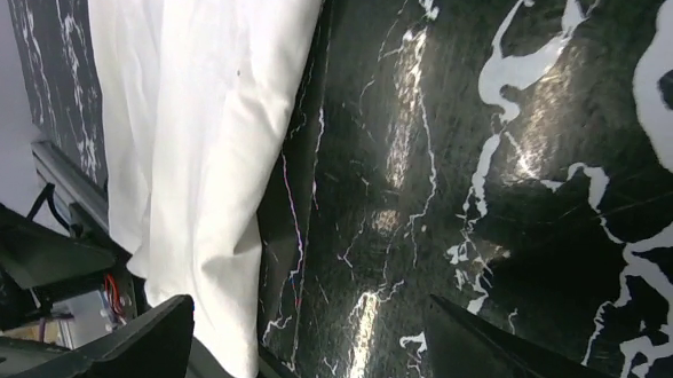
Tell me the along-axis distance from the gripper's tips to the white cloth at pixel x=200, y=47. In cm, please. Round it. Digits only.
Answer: 13
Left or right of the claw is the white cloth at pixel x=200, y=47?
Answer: left
